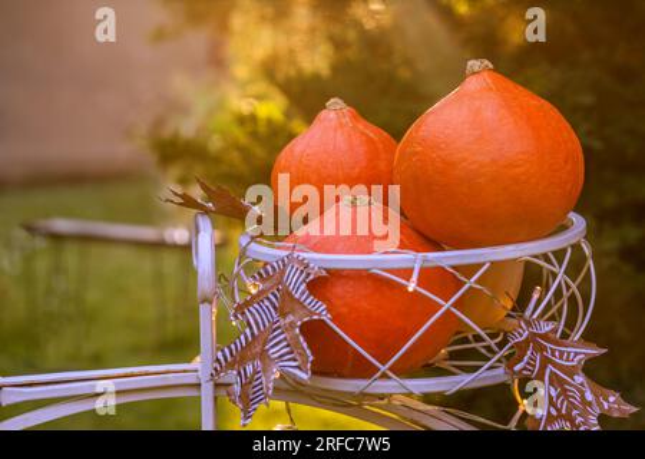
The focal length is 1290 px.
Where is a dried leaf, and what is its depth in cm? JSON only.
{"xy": [561, 379], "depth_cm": 111.7}
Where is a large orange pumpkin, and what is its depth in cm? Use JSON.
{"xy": [489, 164], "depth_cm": 115.3}
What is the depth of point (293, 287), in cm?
111.1
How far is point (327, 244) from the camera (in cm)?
116.6
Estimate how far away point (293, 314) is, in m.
1.11
